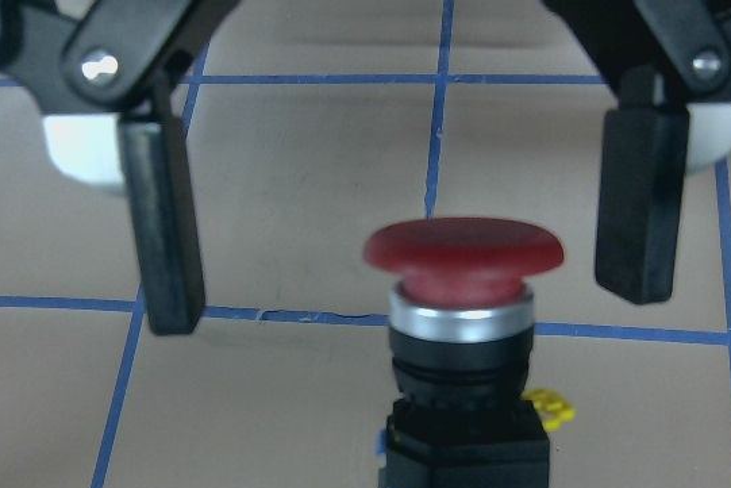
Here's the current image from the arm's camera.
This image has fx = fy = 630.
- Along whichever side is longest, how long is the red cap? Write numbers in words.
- Four centimetres
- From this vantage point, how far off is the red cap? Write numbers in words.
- Twelve centimetres
